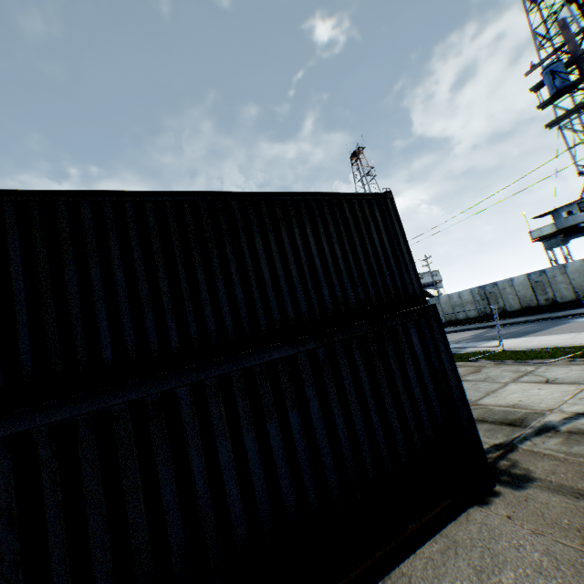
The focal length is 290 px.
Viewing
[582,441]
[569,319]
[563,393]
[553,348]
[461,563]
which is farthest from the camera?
[569,319]

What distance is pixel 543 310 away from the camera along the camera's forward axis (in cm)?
2356

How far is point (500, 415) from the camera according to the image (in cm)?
709

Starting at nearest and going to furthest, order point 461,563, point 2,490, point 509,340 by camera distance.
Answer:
point 2,490
point 461,563
point 509,340

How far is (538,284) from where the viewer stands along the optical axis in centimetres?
2359

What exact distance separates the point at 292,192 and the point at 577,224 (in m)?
29.2

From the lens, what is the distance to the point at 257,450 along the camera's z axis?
333 centimetres

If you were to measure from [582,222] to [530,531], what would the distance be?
97.0 ft

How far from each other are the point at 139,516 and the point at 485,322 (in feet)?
101

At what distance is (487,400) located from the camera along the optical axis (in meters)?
8.27

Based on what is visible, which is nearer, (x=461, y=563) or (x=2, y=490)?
(x=2, y=490)

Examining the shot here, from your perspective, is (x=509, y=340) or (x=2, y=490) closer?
(x=2, y=490)

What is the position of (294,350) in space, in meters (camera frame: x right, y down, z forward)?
(0.03, 0.77, 3.80)

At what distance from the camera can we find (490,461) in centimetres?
533

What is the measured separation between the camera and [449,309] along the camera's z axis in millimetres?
30781

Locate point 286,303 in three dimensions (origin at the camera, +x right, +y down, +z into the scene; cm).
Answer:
(-10, 22, 555)

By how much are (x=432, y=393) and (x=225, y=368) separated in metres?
3.32

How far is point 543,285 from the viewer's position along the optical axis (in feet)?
76.5

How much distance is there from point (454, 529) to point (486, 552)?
1.62 ft

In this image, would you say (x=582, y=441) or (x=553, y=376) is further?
(x=553, y=376)

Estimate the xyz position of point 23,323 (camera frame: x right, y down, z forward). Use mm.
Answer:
(-3545, 415, 3852)

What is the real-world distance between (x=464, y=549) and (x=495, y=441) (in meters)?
3.11

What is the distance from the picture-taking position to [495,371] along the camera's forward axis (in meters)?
10.8
